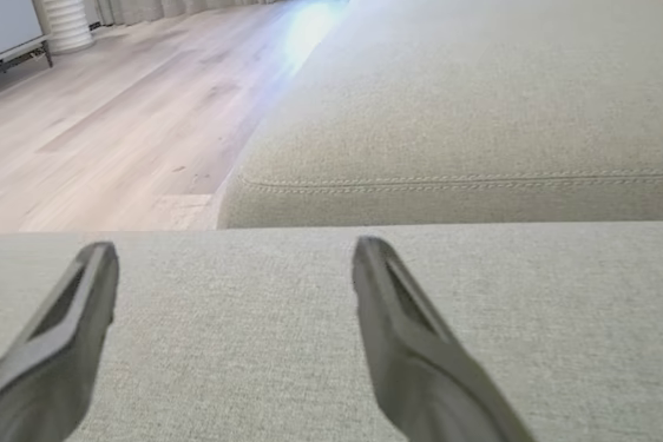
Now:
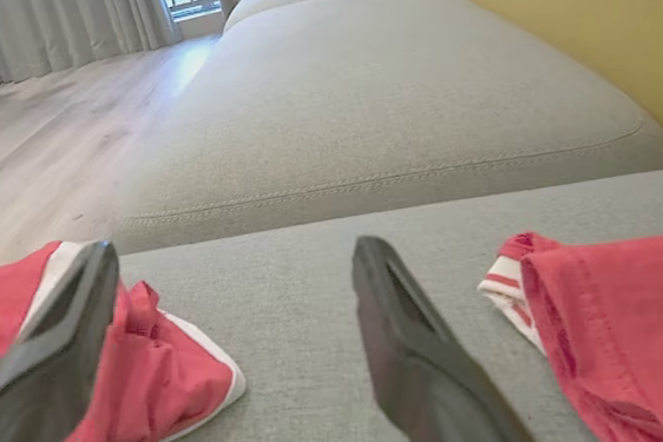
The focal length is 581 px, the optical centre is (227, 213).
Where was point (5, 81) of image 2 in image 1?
[117, 23]
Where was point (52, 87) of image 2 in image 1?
[163, 33]
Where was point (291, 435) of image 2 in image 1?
out of view
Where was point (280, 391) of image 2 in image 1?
out of view
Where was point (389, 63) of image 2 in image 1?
[576, 38]
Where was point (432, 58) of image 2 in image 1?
[631, 38]
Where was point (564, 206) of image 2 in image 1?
out of view
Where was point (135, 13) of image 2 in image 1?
out of view
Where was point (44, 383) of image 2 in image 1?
on the gripper
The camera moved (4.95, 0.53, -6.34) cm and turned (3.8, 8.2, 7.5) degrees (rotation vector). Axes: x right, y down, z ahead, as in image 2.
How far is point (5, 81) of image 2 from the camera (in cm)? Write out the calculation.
Same point in image 1: (117, 23)
Lens distortion: small
With the camera's turn undone = (117, 23) rotated by (-3.8, -8.2, -7.5) degrees = (9, 80)
Shift in x = 9 - 5 = 4 px, too small to triangulate
Depth by eye ~ 389.4 cm
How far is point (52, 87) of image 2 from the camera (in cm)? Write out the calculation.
Same point in image 1: (163, 33)
Lens distortion: small
With the camera's turn undone = (163, 33) rotated by (-3.8, -8.2, -7.5) degrees = (58, 85)
Shift in x = 58 - 52 = 6 px, too small to triangulate
Depth by eye ~ 326.5 cm
